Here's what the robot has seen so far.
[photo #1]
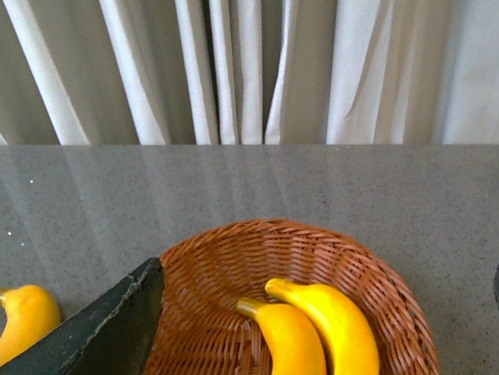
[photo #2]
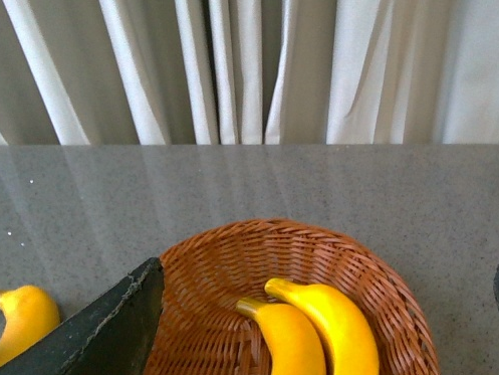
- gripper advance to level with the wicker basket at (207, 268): 7.8 in
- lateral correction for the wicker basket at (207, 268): left
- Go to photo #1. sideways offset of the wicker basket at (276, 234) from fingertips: left: 1.1 in
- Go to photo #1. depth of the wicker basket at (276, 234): 14.5 in
